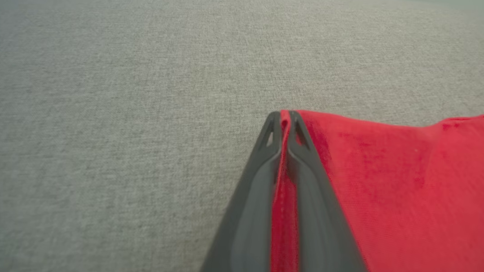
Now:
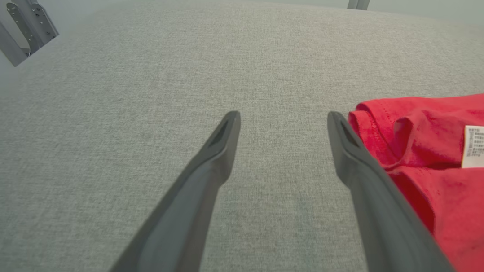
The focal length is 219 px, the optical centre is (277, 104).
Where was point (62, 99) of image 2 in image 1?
out of view
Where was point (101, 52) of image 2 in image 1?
out of view
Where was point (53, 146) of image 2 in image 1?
out of view
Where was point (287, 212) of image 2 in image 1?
out of view
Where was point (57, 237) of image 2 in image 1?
out of view
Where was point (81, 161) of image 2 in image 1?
out of view
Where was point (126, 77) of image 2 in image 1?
out of view
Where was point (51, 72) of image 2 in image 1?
out of view
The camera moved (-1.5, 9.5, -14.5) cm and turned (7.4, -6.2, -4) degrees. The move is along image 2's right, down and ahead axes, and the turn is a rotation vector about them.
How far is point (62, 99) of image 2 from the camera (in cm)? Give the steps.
Match in image 1: out of view, so can't triangulate
Estimated depth ≈ 19.1 cm
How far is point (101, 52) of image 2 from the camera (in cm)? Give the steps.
Match in image 1: out of view, so can't triangulate
Estimated depth ≈ 24.7 cm
